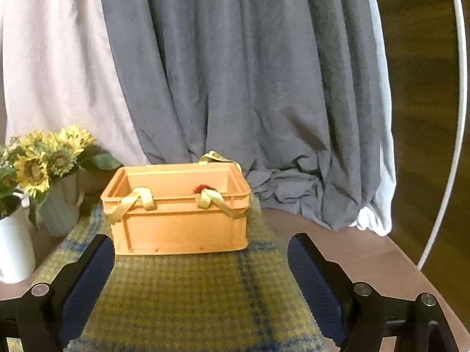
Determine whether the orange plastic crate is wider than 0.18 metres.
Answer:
Yes.
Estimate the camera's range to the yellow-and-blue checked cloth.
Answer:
~0.340 metres.
